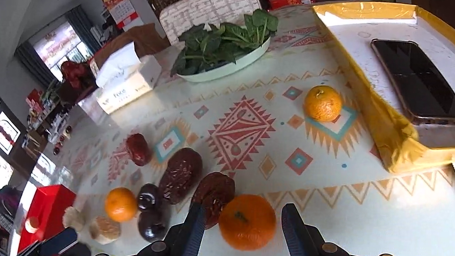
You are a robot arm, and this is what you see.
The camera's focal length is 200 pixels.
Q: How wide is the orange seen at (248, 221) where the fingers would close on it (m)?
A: 0.035 m
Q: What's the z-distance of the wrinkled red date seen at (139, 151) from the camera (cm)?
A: Roughly 21.5 cm.
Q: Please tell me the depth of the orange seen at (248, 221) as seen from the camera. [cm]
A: 11.2 cm.
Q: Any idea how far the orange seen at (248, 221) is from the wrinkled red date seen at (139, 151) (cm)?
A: approx 16.6 cm
